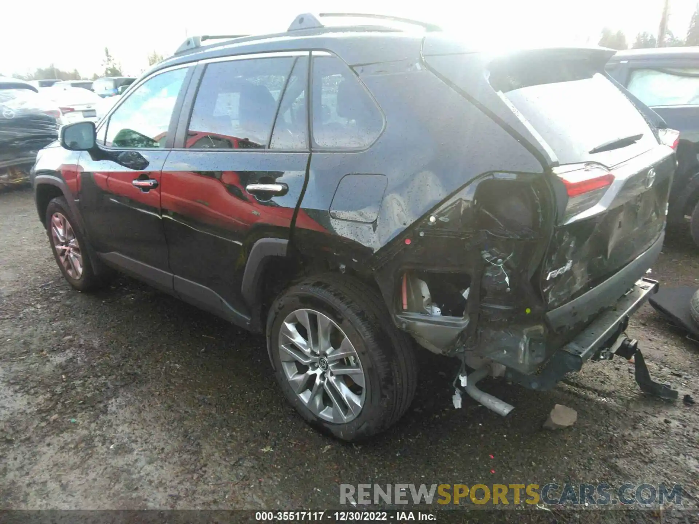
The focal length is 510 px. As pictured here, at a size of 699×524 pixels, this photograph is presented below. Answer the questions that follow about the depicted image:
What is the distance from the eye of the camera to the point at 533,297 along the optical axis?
192 cm

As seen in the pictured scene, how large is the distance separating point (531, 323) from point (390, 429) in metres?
1.03

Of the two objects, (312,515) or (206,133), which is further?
(206,133)

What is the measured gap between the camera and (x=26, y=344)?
3.58 meters

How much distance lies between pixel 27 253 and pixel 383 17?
15.6ft

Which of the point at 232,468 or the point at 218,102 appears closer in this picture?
the point at 232,468

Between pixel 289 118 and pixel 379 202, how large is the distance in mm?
753

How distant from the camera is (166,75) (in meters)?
3.28

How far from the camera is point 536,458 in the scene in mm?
2414

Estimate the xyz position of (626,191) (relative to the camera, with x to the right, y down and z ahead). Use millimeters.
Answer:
(1135, -287, 2094)

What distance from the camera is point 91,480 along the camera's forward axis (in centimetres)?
236

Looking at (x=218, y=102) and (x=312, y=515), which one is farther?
(x=218, y=102)

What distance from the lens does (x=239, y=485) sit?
7.58 feet

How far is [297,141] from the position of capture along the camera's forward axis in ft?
8.07

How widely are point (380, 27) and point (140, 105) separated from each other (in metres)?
1.88

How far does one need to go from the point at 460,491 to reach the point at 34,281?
14.1ft

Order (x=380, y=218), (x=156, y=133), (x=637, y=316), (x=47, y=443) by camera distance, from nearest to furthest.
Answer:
(x=380, y=218), (x=47, y=443), (x=156, y=133), (x=637, y=316)

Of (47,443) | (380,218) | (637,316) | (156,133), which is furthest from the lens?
(637,316)

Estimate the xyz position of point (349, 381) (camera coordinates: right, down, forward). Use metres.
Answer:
(0.00, 0.59, 2.51)

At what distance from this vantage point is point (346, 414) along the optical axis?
8.13ft

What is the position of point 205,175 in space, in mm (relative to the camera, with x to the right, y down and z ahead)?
(-778, -466, 2752)

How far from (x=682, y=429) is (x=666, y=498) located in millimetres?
517

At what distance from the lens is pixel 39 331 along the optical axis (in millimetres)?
3768
